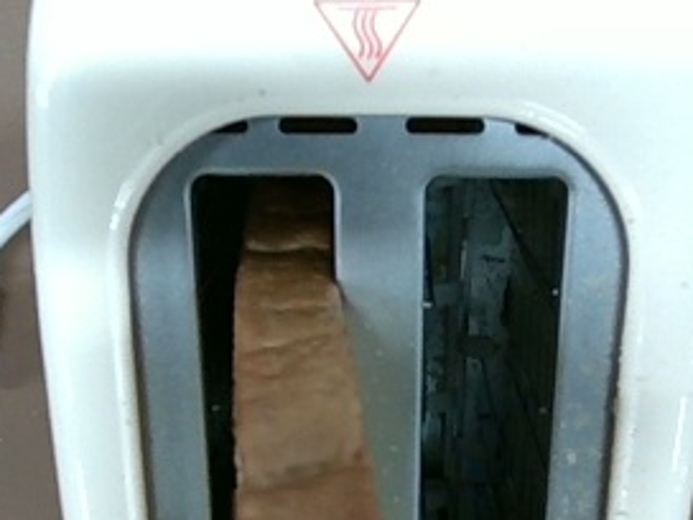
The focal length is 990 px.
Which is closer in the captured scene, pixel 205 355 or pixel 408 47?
pixel 408 47

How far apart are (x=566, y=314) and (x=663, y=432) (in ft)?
0.098

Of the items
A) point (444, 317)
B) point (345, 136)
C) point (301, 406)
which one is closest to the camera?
point (301, 406)

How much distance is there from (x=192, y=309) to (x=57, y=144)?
1.48 inches

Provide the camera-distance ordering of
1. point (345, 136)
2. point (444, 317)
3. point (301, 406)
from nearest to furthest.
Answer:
point (301, 406)
point (345, 136)
point (444, 317)

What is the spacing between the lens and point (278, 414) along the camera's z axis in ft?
0.475

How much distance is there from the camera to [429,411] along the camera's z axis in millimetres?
203

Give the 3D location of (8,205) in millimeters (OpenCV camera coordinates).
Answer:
(-115, -18, 344)

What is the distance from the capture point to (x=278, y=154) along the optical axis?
0.579 ft

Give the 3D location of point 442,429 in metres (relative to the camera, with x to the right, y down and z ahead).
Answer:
(0.020, 0.036, 0.205)

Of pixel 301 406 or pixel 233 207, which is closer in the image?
pixel 301 406

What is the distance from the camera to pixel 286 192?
7.63 inches

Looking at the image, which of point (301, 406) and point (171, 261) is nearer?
point (301, 406)

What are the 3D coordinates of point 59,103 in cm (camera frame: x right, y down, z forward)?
(-4.9, -2.6, 17.2)

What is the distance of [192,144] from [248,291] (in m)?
0.028

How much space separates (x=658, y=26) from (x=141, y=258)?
98mm

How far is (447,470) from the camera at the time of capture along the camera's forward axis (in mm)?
207

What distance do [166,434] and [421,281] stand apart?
5.7 cm

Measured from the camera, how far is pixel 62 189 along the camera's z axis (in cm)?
17.7

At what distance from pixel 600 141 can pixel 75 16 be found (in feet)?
0.299

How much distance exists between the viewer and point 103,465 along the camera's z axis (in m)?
0.192

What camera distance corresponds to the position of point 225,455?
0.198 metres

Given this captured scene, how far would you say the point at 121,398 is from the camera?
7.34 inches
